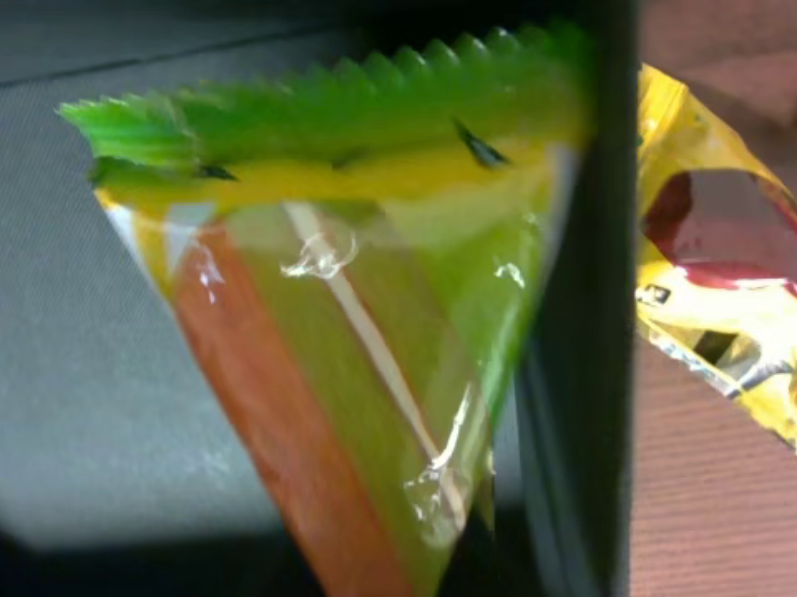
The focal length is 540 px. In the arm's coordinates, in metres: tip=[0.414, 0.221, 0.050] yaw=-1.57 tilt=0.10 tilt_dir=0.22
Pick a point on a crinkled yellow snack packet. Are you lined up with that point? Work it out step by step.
Crinkled yellow snack packet: pixel (759, 307)
Where the gripper would land: (385, 353)
Offset right in the picture: about 0.077 m
Offset up in the picture: about 0.026 m
Picture right, in the arm's axes = (cos(yaw), sin(yaw)) = (cos(-1.57), sin(-1.57)) = (0.001, -1.000)
Picture up, in the arm's axes = (-sin(yaw), cos(yaw)) = (1.000, 0.001)
Move = offset right * picture right + offset up * picture up = 0.077 * (0.001, -1.000) + 0.026 * (1.000, 0.001) = (0.026, -0.077) m
Target = tip + move = (0.414, 0.221) + (0.026, -0.077) = (0.440, 0.144) m
Distance to move = sqrt(0.026^2 + (-0.077)^2) = 0.081 m
Lined up (within 0.02 m)? 0.081 >= 0.02, so no
